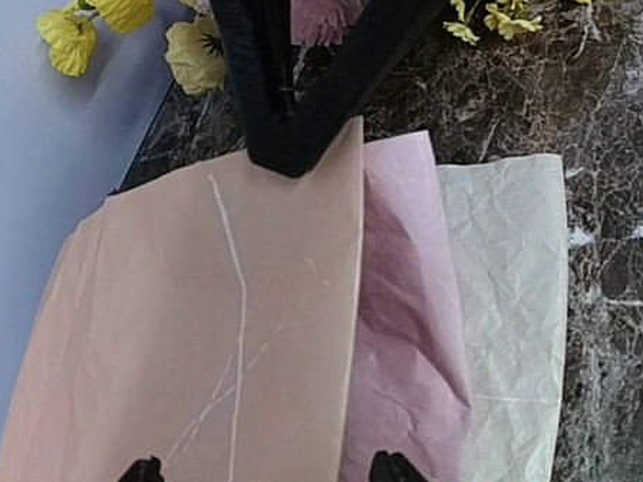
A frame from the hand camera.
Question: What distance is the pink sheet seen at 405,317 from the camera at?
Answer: approximately 12.8 cm

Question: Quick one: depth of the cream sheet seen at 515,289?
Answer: approximately 17.9 cm

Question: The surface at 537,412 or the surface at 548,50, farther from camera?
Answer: the surface at 548,50

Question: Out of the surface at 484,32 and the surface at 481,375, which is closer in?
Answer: the surface at 481,375

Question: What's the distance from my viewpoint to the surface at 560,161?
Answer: approximately 19.1 cm

